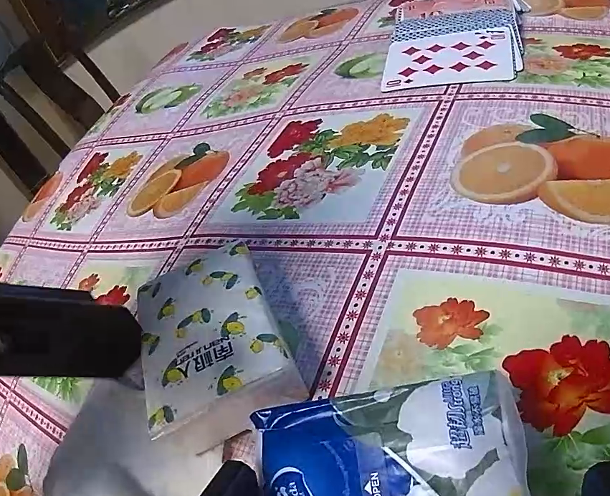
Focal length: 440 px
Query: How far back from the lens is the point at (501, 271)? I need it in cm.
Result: 15
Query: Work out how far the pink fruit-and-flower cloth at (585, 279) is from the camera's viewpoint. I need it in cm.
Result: 13
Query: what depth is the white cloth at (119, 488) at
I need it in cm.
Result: 14
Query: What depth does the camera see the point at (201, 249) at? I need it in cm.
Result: 23
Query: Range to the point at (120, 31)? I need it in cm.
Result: 148
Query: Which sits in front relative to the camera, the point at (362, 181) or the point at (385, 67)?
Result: point at (362, 181)
